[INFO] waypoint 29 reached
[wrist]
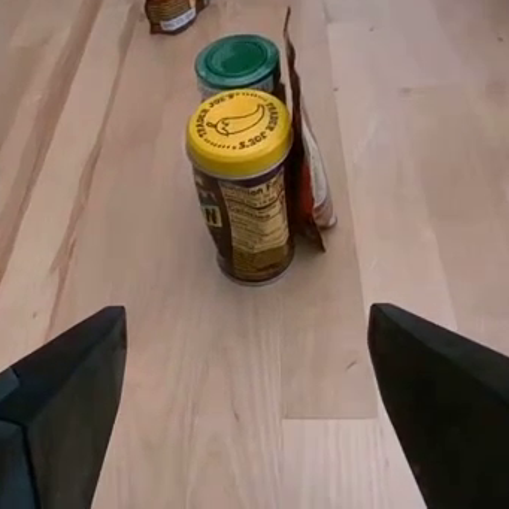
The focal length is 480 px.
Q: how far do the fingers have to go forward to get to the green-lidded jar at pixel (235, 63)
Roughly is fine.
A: Approx. 17 centimeters.
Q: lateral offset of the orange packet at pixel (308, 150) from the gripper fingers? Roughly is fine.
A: Right 4 centimeters.
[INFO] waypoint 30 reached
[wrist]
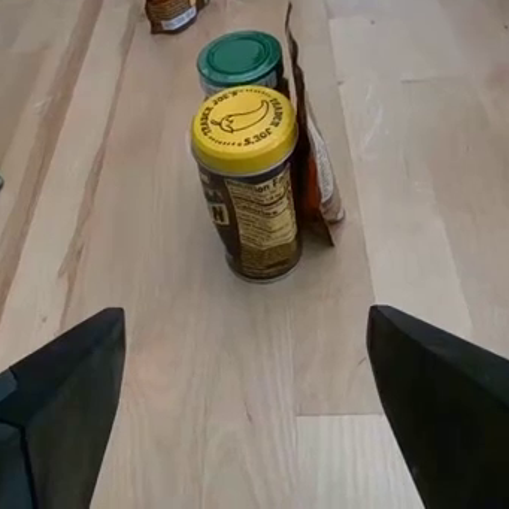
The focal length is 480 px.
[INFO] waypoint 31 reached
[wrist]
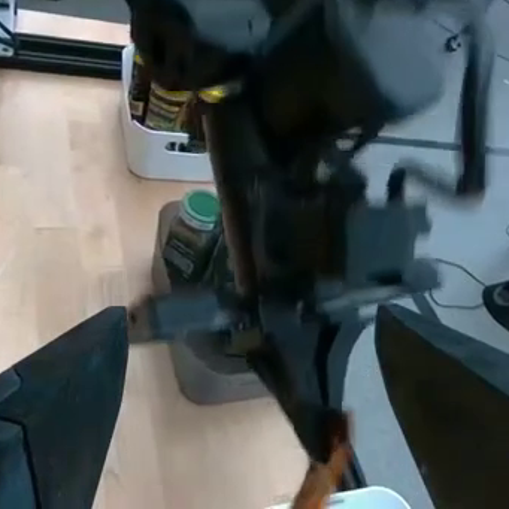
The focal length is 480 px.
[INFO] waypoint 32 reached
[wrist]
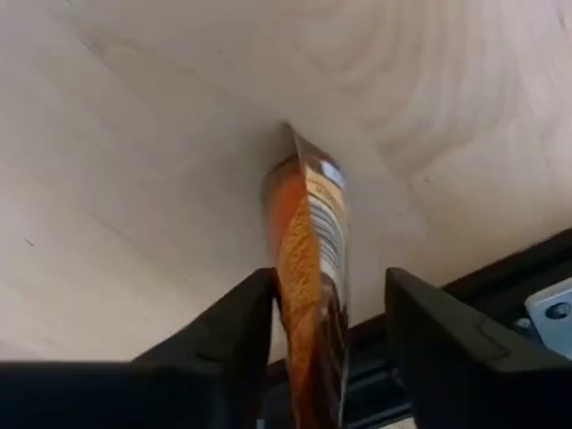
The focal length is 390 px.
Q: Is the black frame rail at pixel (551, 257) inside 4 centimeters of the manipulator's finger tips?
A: No.
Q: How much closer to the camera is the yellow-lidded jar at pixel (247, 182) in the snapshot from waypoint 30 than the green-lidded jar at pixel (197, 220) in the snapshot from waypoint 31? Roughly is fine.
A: 24 centimeters.
